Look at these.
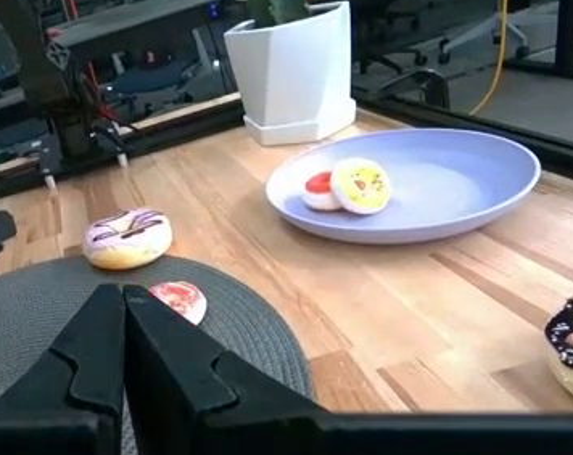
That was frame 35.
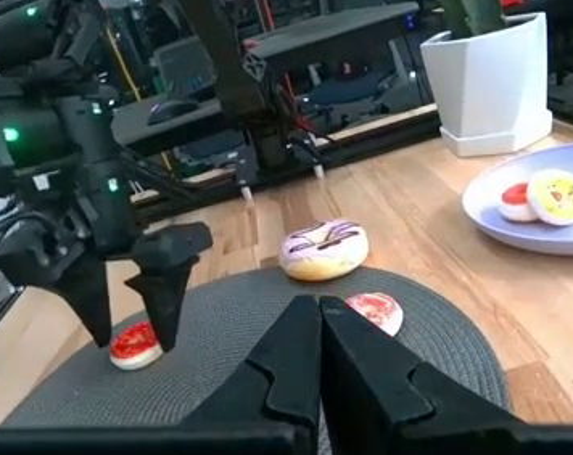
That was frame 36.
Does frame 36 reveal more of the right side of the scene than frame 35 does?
no

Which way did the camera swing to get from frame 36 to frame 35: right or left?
right

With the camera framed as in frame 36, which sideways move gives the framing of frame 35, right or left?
right

